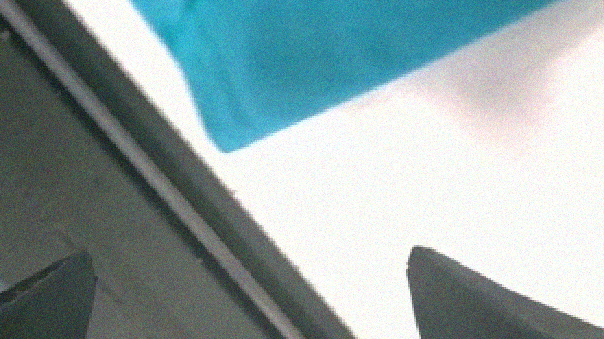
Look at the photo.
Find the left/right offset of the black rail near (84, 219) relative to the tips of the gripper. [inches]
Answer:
Left by 3.4 inches.
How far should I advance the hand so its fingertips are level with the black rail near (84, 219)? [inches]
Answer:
3.5 inches.
